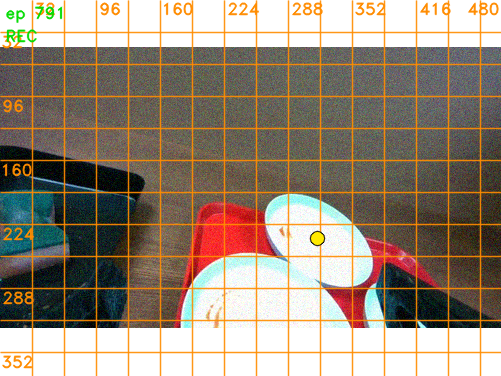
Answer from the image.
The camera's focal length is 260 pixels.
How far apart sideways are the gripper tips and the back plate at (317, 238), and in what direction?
Right 11.4 cm

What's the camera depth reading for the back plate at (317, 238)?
43.6 cm

